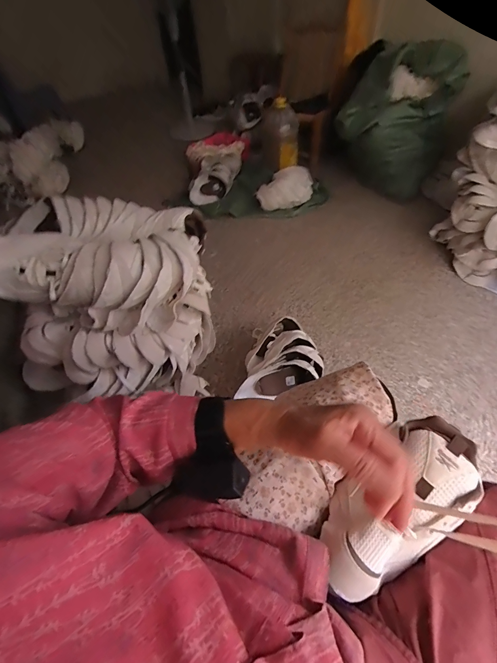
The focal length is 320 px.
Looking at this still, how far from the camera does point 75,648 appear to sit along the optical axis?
167 millimetres

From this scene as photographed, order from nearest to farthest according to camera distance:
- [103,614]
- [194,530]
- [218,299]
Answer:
1. [103,614]
2. [194,530]
3. [218,299]

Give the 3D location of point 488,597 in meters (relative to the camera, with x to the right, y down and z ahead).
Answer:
(0.235, 0.261, 0.311)

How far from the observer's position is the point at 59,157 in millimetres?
1445

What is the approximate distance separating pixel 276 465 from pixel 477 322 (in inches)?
40.51

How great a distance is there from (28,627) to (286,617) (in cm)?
18.9

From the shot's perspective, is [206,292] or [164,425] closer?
[164,425]

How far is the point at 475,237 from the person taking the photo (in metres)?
1.143

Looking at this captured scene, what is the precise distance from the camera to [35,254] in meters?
0.608

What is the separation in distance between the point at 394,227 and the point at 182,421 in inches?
55.11

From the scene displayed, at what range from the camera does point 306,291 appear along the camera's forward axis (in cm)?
119.4

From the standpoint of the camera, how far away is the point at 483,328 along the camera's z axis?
41.73 inches

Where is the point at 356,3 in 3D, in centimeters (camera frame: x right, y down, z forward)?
(57.4, -174.2, 168.5)

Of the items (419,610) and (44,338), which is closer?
(419,610)

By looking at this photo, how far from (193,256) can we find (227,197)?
39.29 inches

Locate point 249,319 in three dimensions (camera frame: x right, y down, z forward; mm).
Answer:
(2, -42, 1131)

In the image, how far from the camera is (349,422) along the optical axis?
0.851 ft

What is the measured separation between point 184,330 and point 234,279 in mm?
555

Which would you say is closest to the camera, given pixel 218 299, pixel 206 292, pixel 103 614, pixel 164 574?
pixel 103 614

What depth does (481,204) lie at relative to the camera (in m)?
1.146

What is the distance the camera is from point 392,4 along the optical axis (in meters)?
1.611

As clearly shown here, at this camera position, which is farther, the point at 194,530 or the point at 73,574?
the point at 194,530

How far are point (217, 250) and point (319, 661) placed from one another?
1282 millimetres
